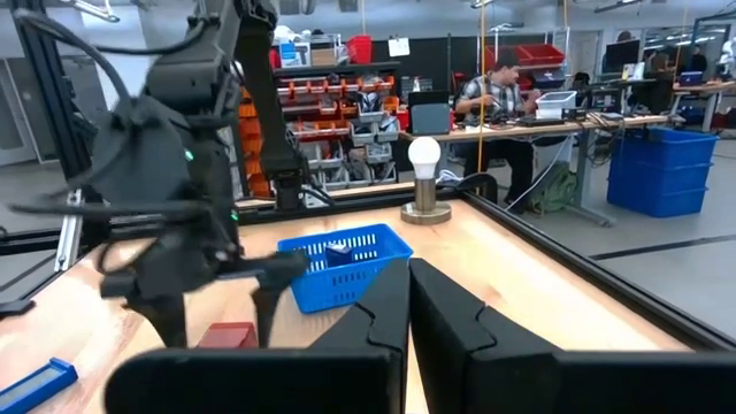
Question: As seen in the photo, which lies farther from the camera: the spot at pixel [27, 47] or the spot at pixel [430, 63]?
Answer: spot at pixel [430, 63]

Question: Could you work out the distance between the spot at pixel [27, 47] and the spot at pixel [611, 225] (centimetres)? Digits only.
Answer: 312.1

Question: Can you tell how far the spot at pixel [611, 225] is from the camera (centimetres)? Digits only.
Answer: 266.0

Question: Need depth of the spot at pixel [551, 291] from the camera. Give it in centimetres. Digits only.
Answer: 44.5

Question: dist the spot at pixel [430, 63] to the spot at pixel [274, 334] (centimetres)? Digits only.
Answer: 491.0

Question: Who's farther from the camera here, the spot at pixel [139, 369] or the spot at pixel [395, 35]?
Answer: spot at pixel [395, 35]

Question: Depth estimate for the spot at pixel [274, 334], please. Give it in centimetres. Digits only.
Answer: 40.5

